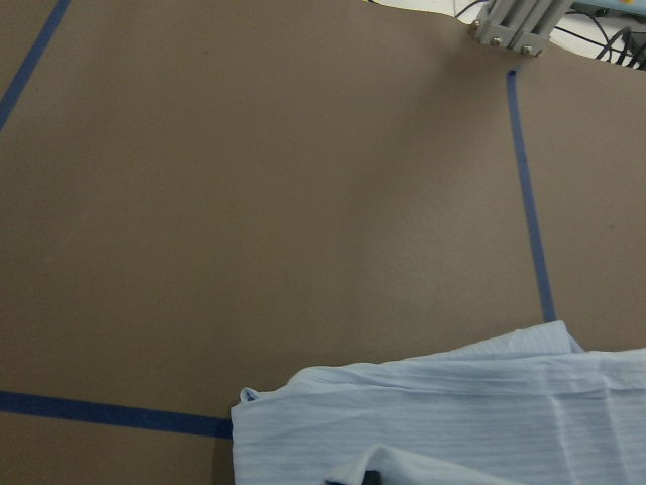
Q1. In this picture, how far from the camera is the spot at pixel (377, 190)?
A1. 35.8 centimetres

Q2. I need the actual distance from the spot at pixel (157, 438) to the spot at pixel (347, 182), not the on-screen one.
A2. 21.2 centimetres

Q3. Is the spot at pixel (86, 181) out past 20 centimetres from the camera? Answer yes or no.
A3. yes

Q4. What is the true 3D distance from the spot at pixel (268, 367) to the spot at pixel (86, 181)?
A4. 17.4 centimetres

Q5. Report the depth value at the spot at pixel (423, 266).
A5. 33.3 centimetres

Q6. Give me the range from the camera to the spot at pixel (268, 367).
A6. 27.9 centimetres

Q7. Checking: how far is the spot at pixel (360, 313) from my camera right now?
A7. 30.7 centimetres

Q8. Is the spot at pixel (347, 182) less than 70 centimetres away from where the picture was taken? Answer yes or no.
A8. yes

